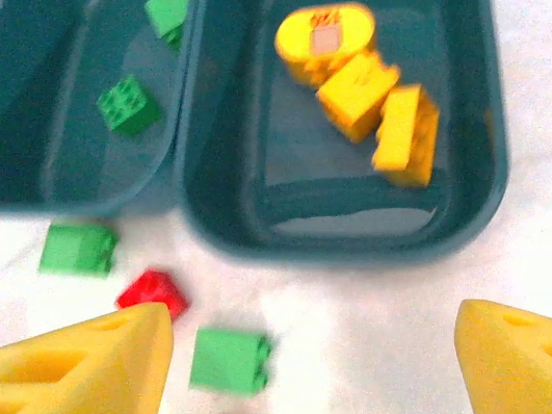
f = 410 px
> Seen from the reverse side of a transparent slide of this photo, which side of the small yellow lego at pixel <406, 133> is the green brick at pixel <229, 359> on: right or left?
right
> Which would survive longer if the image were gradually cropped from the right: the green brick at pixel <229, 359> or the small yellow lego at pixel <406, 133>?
the green brick
